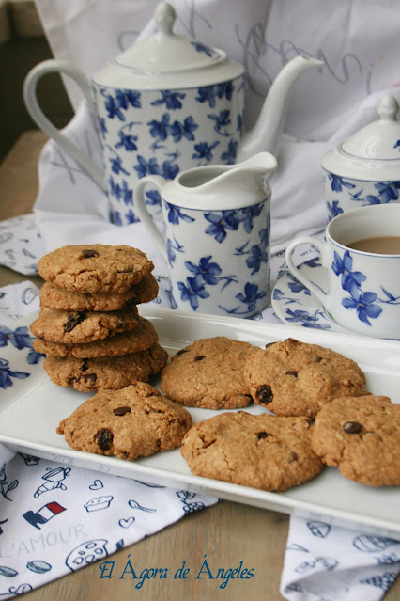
| viewer distance to the teapot handle at (x=48, y=124) | 28.9 inches |
| depth at the stack of cookies | 21.0 inches |
| point (x=224, y=324) depth (from camera) | 23.4 inches |
| the white creamer pitcher distance from lens | 23.7 inches |
| point (x=257, y=378) or point (x=99, y=16) farther away | point (x=99, y=16) |
| point (x=130, y=380) camera depth | 21.7 inches |
